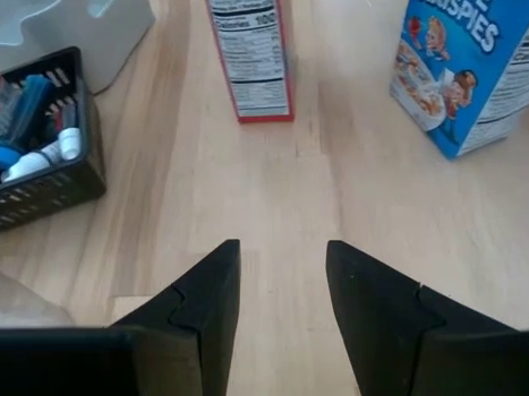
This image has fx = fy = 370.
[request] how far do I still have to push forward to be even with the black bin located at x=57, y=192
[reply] Approx. 12 centimetres.
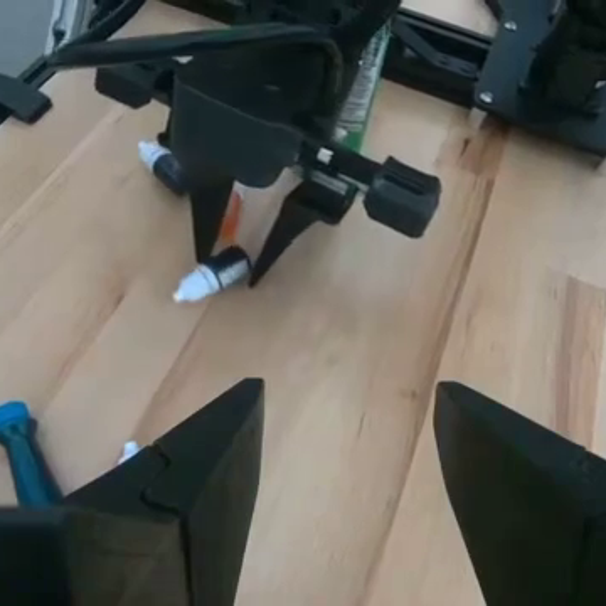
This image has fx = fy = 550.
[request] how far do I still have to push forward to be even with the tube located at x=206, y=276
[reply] Approx. 21 centimetres.
